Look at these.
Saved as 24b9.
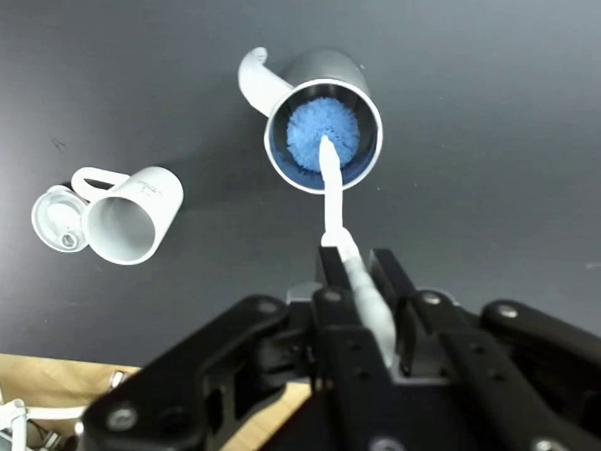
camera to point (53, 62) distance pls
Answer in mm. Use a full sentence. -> The distance between the camera and point (53, 62) comes out to 537mm.
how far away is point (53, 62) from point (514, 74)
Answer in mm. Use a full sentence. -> Between point (514, 74) and point (53, 62), the distance is 535mm.
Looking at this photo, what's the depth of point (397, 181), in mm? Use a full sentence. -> Point (397, 181) has a depth from the camera of 585mm.
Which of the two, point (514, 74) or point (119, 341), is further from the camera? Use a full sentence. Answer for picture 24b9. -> Looking at point (514, 74) and point (119, 341), the one further back is point (119, 341).
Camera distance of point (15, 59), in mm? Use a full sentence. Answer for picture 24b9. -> Point (15, 59) lies at roughly 536mm from the camera.
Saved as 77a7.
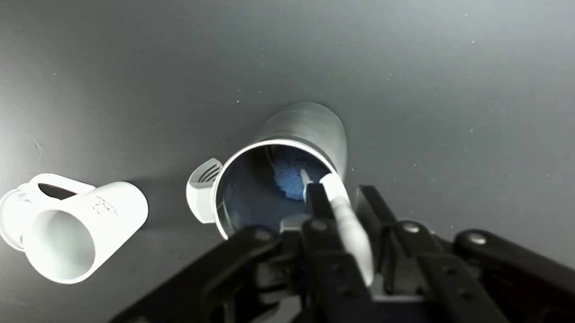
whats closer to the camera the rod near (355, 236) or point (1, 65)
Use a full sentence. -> Of the rod near (355, 236) and point (1, 65), the lower depth value goes to the rod near (355, 236).
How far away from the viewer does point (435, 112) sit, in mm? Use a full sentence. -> From where the picture was taken, point (435, 112) is about 441mm away.
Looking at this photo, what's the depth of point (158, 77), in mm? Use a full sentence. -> The picture puts point (158, 77) at a depth of 469mm.
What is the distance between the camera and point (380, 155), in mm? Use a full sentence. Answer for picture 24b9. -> Relative to the camera, point (380, 155) sits at a depth of 571mm.
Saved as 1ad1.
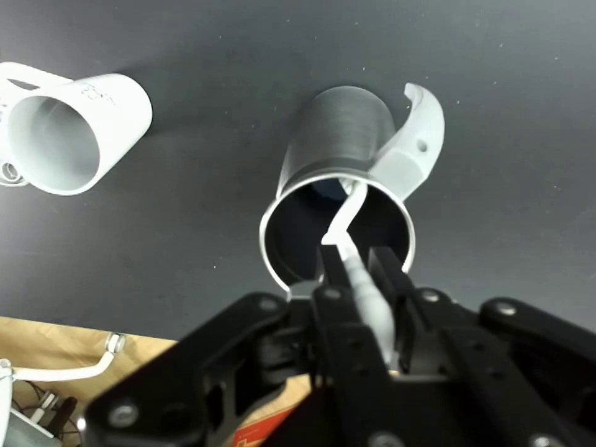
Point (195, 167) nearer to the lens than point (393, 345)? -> No
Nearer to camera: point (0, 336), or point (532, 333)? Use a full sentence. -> Measured from the camera, the closer of point (0, 336) and point (532, 333) is point (532, 333).
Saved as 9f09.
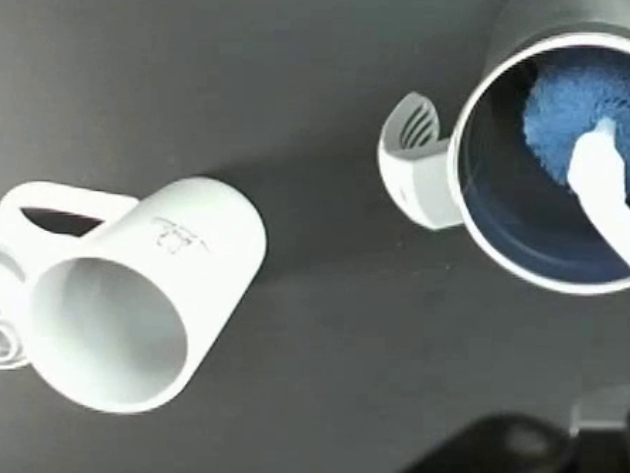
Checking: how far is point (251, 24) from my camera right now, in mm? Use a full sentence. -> Point (251, 24) has a depth from the camera of 567mm.
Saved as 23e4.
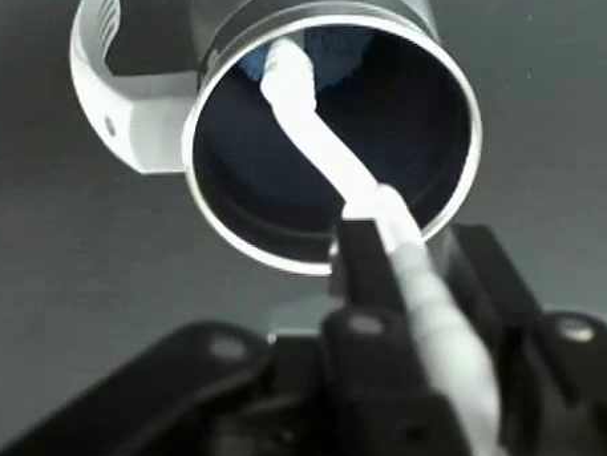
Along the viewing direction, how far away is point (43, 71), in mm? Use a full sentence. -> The estimated depth of point (43, 71) from the camera is 497mm.
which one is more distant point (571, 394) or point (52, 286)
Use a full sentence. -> Of point (571, 394) and point (52, 286), the one farther from the camera is point (52, 286).
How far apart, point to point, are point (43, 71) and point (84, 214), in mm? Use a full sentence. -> The actual distance between point (43, 71) and point (84, 214) is close to 87mm.
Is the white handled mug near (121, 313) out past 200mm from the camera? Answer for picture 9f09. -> Yes
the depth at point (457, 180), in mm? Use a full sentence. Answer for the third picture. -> Along the camera's viewing axis, point (457, 180) is 471mm out.
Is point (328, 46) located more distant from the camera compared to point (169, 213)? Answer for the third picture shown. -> No
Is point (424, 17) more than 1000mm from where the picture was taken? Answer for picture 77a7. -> No
